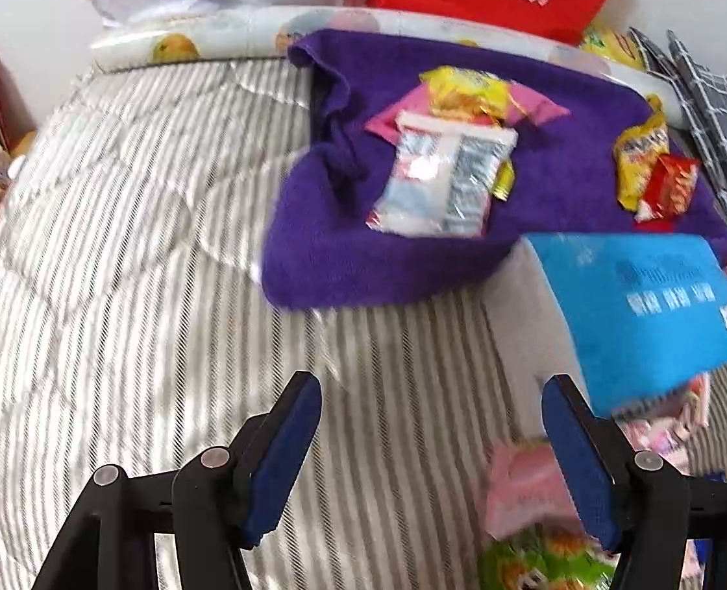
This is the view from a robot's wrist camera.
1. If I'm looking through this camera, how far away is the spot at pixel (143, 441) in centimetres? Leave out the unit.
15.8
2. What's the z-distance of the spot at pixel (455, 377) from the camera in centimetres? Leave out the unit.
19.0
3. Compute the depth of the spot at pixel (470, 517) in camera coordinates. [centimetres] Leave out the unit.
15.8
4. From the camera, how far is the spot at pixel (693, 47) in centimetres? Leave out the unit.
38.8
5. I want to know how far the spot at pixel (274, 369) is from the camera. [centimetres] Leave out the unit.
18.2
